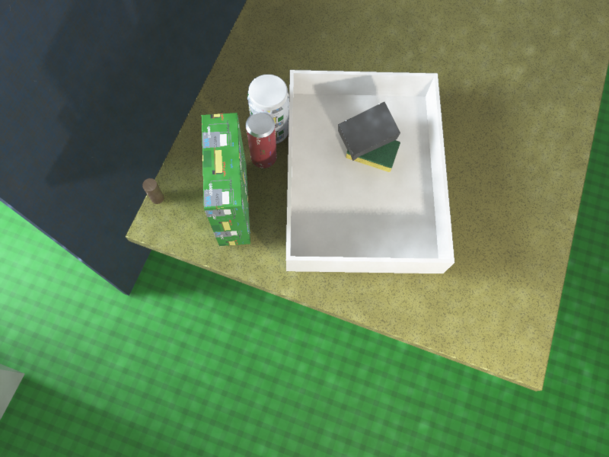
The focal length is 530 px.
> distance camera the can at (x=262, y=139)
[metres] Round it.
Approx. 0.97 m.
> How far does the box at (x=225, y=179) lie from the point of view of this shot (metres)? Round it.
Approx. 0.86 m.
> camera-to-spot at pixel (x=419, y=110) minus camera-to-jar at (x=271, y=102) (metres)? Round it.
Approx. 0.16 m.
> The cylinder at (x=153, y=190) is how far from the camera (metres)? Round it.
Approx. 1.00 m.
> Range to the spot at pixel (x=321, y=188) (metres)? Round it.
Approx. 1.07 m.
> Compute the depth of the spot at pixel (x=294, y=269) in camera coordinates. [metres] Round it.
Approx. 1.00 m.
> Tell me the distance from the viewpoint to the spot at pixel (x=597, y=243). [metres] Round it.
Approx. 2.03 m.
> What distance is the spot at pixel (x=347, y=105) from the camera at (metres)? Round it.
Approx. 1.14 m.
